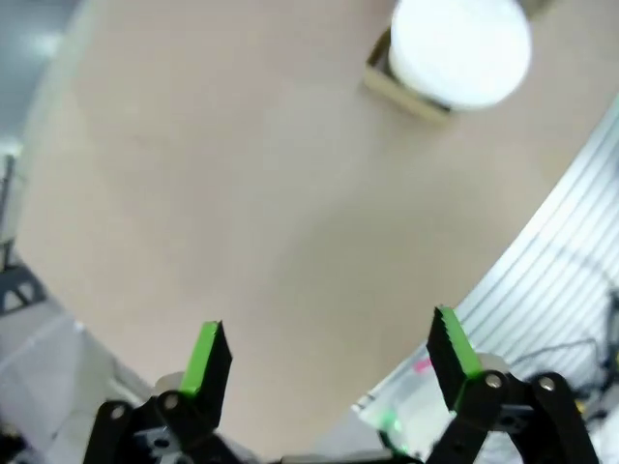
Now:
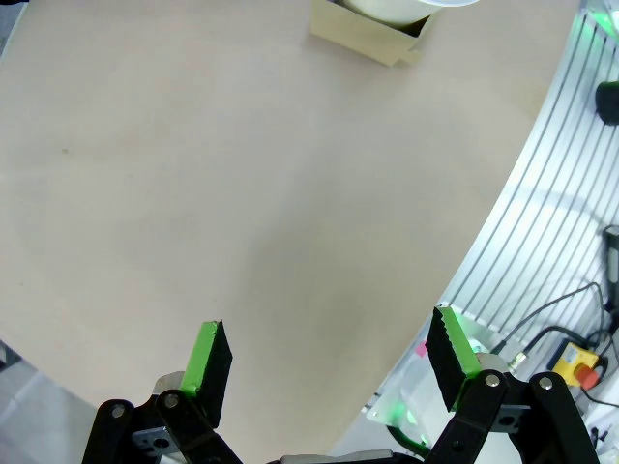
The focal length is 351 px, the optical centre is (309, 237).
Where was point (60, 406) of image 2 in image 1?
[78, 353]
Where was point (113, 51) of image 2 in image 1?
[192, 64]
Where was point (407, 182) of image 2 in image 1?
[426, 223]
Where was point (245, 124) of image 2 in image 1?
[298, 151]
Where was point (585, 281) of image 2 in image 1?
[586, 335]
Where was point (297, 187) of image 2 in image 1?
[333, 211]
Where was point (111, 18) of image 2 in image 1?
[192, 33]
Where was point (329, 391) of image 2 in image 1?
[328, 384]
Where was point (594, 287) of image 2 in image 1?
[593, 343]
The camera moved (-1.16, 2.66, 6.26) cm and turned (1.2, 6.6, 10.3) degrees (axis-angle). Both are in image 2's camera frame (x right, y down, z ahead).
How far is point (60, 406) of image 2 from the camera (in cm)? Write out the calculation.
Same point in image 1: (78, 353)
Lens distortion: too large to triangulate
Depth ≈ 138.1 cm
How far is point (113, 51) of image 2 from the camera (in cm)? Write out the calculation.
Same point in image 1: (192, 64)
Lens distortion: too large to triangulate
Depth ≈ 29.0 cm
